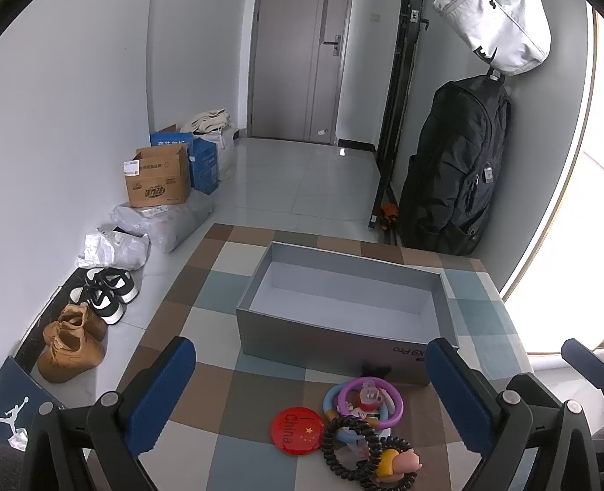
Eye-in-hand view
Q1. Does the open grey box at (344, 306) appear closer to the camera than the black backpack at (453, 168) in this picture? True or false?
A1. true

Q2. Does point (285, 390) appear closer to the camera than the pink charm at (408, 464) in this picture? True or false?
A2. false

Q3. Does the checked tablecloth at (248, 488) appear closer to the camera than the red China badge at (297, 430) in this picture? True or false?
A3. true

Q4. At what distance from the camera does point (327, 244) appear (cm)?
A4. 39.2

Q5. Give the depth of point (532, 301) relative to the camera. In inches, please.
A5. 16.8

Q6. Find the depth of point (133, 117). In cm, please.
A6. 95.0

